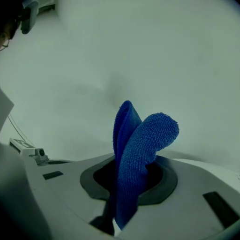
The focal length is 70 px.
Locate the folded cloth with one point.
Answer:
(142, 140)

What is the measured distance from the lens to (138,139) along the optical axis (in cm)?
6.7

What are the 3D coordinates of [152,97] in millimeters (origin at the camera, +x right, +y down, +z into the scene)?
(113, -80, 229)

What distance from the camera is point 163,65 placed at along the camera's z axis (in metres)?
0.160

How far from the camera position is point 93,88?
33.6 cm

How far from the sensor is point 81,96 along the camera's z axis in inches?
14.15

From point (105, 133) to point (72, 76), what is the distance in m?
0.388

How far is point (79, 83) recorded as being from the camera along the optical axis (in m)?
0.352

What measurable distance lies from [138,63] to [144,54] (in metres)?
0.039

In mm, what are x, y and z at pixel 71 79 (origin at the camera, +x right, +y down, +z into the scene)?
(-303, -240, 360)

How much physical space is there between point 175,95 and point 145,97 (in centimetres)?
10.7

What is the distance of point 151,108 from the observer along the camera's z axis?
0.240 meters

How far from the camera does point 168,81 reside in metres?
0.176

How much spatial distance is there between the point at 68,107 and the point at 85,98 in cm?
13.2

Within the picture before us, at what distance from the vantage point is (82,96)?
358 millimetres

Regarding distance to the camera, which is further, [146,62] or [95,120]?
[95,120]

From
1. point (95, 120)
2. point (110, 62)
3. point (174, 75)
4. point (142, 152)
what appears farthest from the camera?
point (95, 120)

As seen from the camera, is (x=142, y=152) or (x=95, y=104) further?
(x=95, y=104)
